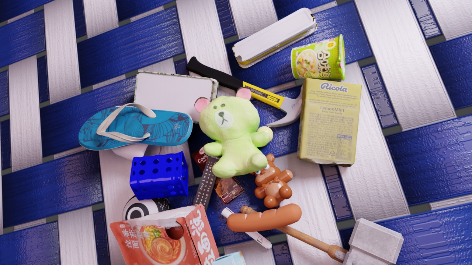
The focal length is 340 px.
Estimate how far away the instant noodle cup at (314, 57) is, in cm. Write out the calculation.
Edges: (290, 57), (345, 57)
Actual size across the view ≈ 12.1 cm
Apparent size = 345 - 290 = 55 px
Depth = focal length · actual size / apparent size = 340 · 12.1 / 55 = 74.8 cm
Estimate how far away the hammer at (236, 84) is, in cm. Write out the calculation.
Edges: (186, 68), (301, 102)
Actual size across the view ≈ 29.1 cm
Apparent size = √((301 - 186)² + (102 - 68)²) = 120 px
Depth = focal length · actual size / apparent size = 340 · 29.1 / 120 = 82.5 cm
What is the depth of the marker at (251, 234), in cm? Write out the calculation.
Edges: (223, 209), (271, 248)
Actual size across the view ≈ 13.6 cm
Apparent size = √((271 - 223)² + (248 - 209)²) = 62 px
Depth = focal length · actual size / apparent size = 340 · 13.6 / 62 = 74.6 cm
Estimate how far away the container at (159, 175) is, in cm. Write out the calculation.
Edges: (130, 176), (188, 176)
Actual size across the view ≈ 13.2 cm
Apparent size = 188 - 130 = 58 px
Depth = focal length · actual size / apparent size = 340 · 13.2 / 58 = 77.4 cm
